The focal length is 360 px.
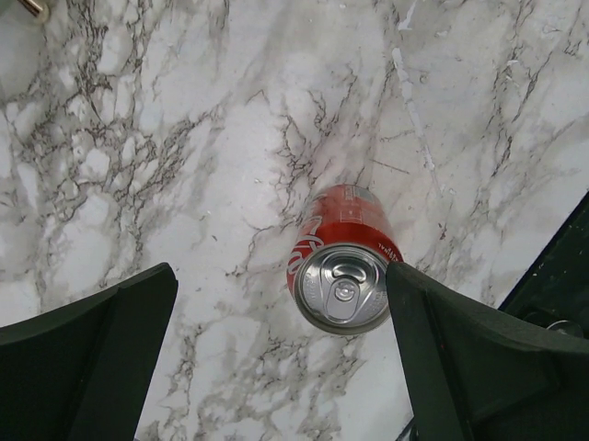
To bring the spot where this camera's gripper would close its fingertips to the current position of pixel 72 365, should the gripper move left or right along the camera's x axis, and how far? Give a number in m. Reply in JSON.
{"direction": "left", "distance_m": 0.044}

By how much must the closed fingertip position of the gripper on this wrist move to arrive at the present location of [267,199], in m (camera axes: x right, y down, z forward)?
(-0.018, -0.039, 0.146)

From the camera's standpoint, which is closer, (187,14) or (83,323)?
(83,323)

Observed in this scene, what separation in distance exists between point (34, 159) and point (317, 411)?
1.156ft

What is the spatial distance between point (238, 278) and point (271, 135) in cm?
12.9

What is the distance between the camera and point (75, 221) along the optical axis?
325 mm

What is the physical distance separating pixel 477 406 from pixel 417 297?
3.9 cm

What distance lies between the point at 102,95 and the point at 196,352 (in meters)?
0.25

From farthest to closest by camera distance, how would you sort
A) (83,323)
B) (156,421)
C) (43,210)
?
(156,421) > (43,210) > (83,323)

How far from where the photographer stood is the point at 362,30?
248 millimetres

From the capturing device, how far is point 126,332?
4.17 inches

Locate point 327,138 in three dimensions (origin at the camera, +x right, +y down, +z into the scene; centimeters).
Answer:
(2.2, -6.6, 27.4)

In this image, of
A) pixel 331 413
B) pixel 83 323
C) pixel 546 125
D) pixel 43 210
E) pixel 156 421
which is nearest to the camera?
pixel 83 323

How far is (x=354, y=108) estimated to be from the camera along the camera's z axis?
0.27 metres

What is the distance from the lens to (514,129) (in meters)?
0.26

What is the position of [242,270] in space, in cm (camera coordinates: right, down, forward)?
(-4.9, 4.0, 31.9)

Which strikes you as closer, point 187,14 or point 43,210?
point 187,14

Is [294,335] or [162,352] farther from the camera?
[162,352]

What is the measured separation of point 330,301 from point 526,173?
186 mm

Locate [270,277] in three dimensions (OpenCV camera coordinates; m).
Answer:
(-0.024, 0.045, 0.318)

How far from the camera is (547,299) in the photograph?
0.958ft

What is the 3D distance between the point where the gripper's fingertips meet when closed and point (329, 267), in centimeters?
4.3

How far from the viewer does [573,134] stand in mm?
251

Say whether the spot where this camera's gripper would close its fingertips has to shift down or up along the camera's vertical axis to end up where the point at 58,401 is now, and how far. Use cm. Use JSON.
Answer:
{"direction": "down", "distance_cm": 1.9}

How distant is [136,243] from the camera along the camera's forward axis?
0.32 meters

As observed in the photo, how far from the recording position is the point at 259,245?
1.014 feet

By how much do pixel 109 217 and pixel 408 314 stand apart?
0.29 m
